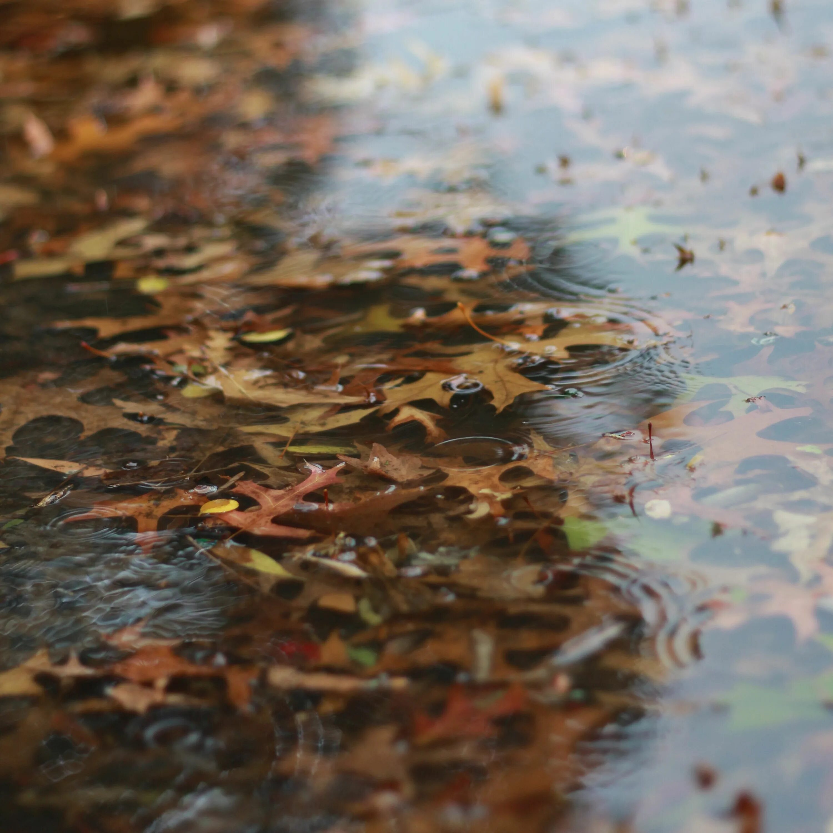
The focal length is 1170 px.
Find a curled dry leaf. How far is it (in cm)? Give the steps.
Position in the image: (388, 465)
Opposite edges: (338, 456), (434, 470)
Apparent size = sqrt((434 - 338)^2 + (470 - 456)^2) = 97 px
Actual size ≈ 6.6 cm
Depth = focal length * actual size / apparent size = 1170 * 6.6 / 97 = 79.6 cm
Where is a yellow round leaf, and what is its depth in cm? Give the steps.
Position in the image: (265, 336)
Opposite edges: (240, 339), (291, 332)
Apparent size = sqrt((291 - 240)^2 + (339 - 332)^2) = 51 px
Actual size ≈ 4.2 cm
Depth = focal length * actual size / apparent size = 1170 * 4.2 / 51 = 96.4 cm
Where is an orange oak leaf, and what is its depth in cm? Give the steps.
Position in the image: (277, 503)
Opposite edges: (229, 523), (342, 466)
Apparent size = sqrt((342 - 229)^2 + (523 - 466)^2) = 127 px
Actual size ≈ 8.5 cm
Depth = focal length * actual size / apparent size = 1170 * 8.5 / 127 = 78.3 cm
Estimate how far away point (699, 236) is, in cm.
101.5
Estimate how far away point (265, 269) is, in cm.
107.7
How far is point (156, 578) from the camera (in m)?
0.75
